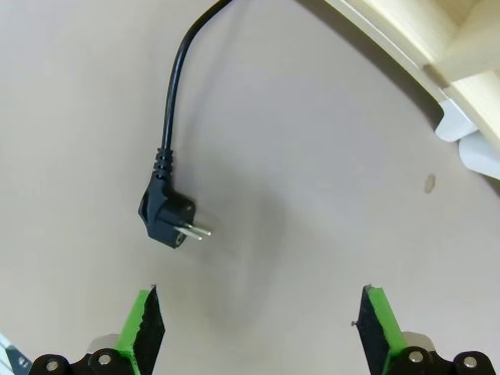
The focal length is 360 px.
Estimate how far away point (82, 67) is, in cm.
25.9
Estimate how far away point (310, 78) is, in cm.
26.9
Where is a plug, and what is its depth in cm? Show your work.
Location: (166, 211)
Opposite edges: (139, 213), (180, 194)
Size in the image = sqrt((180 - 139)**2 + (213 - 194)**2) = 45 px
Real size ~ 3.2 cm
Depth = focal length * real size / size in the image = 360 * 3.2 / 45 = 25.6 cm
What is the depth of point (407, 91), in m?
0.27
